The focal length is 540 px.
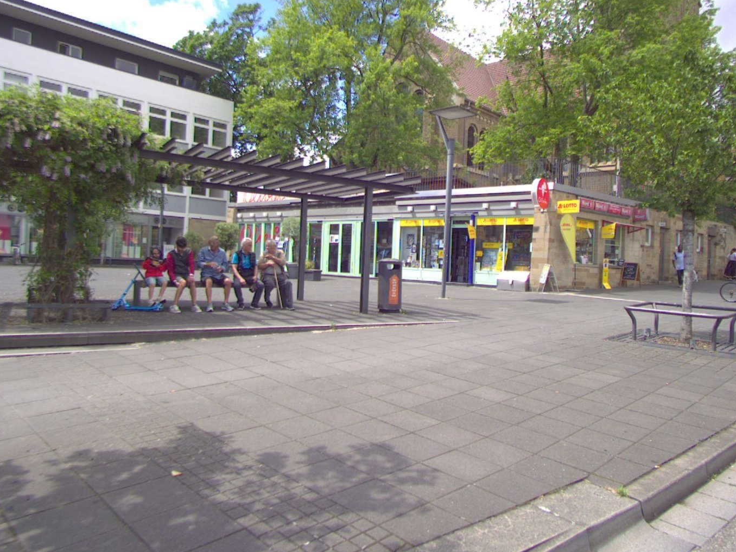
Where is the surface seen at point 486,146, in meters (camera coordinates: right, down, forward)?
(5.38, -5.69, 24.31)

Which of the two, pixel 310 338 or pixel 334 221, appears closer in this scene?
pixel 310 338

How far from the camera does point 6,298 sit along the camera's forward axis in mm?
10140

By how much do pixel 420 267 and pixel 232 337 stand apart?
51.6ft

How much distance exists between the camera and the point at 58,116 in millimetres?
7025

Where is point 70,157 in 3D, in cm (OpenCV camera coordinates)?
(-395, -152, 714)

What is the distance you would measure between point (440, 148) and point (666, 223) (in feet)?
53.9

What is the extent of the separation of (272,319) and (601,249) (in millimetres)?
16691

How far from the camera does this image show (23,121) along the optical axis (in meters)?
6.77

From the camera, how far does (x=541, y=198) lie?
58.6ft

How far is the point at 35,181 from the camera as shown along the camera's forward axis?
6953mm

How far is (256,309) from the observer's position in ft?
32.6

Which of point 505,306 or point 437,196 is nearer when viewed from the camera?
point 505,306

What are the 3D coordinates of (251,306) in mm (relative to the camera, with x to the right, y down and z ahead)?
(-2239, 567, 10356)

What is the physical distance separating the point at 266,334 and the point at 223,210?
30741 millimetres

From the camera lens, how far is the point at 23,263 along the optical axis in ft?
24.3

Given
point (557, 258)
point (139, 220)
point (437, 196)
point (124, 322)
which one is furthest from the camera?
point (139, 220)

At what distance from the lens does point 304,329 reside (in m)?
8.13

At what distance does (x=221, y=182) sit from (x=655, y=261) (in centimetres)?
1959

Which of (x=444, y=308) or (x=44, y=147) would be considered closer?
(x=44, y=147)

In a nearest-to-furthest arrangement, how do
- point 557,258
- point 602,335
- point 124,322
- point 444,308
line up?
point 124,322
point 602,335
point 444,308
point 557,258

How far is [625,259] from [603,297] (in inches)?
238

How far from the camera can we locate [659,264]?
2355cm
